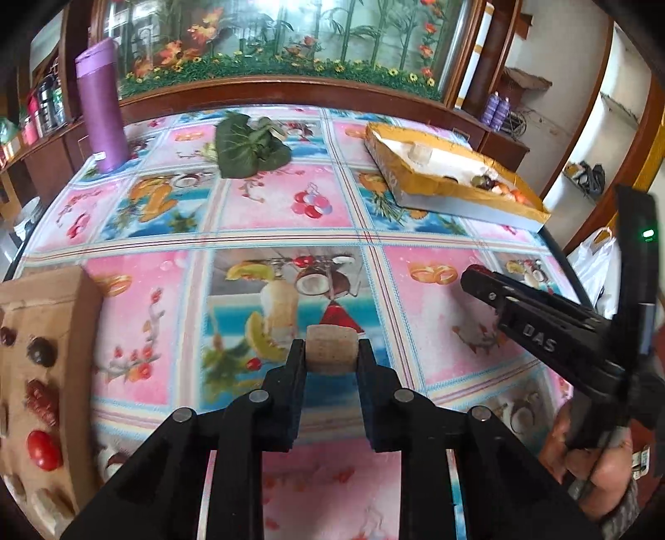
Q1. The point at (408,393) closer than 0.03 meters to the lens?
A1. Nope

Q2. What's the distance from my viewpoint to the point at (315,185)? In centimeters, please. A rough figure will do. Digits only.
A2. 28

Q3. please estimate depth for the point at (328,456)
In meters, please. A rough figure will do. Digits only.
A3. 0.12

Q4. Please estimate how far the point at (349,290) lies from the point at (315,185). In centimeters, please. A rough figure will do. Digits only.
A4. 14

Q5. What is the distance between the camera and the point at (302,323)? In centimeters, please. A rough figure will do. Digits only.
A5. 17

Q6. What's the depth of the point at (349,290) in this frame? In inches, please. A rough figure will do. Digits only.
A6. 8

